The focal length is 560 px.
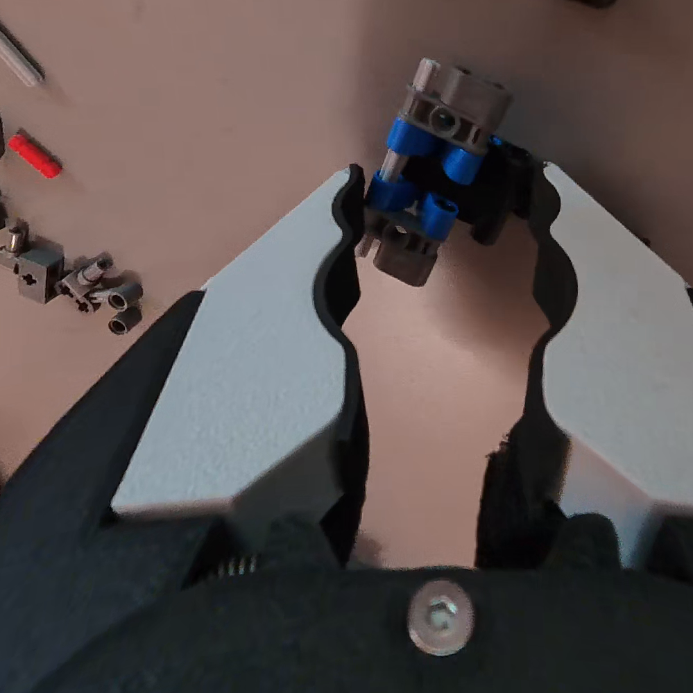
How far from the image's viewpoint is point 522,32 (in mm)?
120

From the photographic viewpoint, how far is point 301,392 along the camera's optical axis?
0.08 meters

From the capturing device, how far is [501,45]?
123mm

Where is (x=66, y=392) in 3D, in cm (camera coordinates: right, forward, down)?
(-10.6, 25.1, 1.4)

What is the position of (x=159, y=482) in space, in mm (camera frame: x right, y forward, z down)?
(-20, 73, 14)

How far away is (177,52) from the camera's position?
0.499 ft

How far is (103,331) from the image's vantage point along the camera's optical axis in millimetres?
225

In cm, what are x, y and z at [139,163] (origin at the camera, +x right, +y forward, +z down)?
(-6.2, 17.7, -5.7)

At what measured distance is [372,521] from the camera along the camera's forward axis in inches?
9.56

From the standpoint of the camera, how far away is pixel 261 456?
0.242 ft

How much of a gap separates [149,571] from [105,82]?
5.84 inches

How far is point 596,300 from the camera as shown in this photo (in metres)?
0.08

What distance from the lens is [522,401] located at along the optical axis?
0.19 meters
